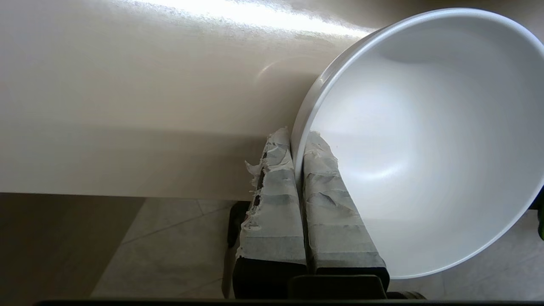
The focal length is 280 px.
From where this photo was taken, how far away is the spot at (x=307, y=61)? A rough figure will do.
18 centimeters
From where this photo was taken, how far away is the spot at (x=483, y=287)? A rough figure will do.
166 centimeters
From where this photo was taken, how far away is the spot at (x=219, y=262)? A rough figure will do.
125 centimeters
